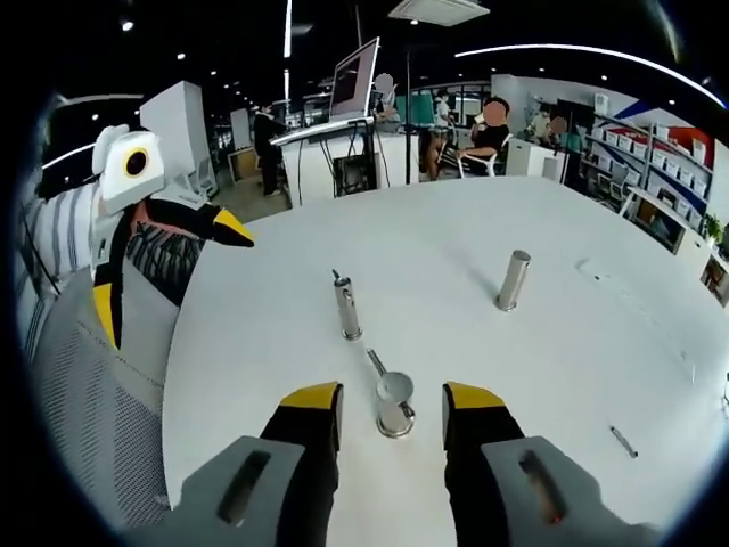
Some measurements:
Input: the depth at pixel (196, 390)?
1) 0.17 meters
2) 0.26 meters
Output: 1
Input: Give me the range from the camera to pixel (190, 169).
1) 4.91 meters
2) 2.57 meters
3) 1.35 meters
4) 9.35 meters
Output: 2
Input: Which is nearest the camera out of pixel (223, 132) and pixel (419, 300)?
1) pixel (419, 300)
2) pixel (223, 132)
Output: 1
